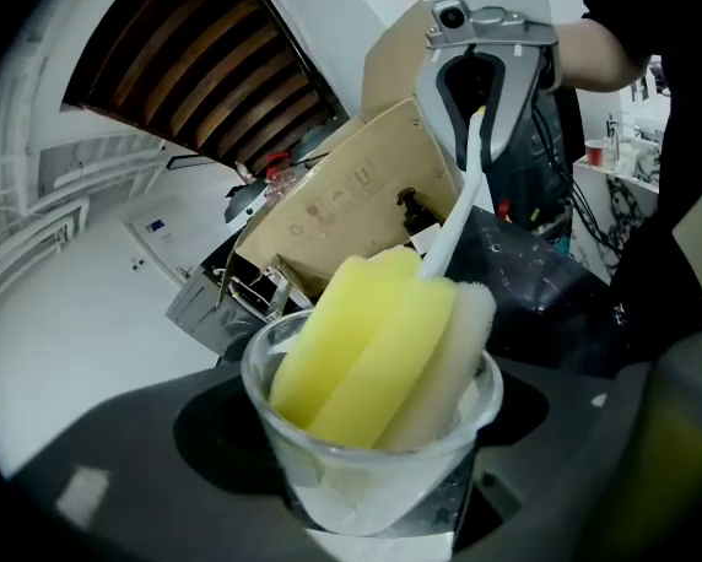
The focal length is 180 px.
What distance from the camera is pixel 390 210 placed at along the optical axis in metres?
0.371

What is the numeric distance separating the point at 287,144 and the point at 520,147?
2.274 metres

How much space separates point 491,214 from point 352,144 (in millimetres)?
321

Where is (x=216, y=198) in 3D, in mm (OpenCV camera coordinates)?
(-2325, -1368, 2644)

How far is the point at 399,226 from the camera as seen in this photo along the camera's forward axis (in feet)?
1.315

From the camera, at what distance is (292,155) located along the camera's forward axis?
1.162 m

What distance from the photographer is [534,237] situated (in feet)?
0.730

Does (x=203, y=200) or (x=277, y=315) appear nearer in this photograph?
(x=277, y=315)

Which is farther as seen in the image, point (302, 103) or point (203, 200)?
point (203, 200)

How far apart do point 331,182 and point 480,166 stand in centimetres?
29.1

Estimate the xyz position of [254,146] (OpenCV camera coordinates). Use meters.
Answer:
(-1.081, -1.438, 1.622)

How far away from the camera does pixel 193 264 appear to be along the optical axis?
6.802ft

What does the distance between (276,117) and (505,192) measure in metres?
2.140

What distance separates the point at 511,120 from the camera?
2.37 inches

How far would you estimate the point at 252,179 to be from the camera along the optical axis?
123.6cm

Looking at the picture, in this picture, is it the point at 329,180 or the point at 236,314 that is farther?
the point at 236,314

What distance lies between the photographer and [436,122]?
89 millimetres
